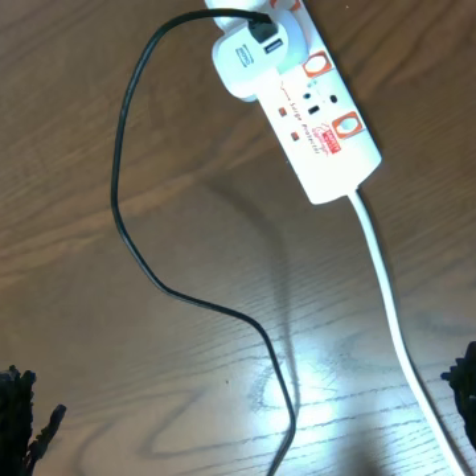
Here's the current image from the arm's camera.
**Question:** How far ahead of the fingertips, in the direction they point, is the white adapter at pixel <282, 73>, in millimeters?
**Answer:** 272

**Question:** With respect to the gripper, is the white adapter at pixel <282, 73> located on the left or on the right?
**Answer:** right

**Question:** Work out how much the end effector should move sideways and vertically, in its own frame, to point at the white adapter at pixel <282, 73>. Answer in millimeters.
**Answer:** 39 to the right / 49 up

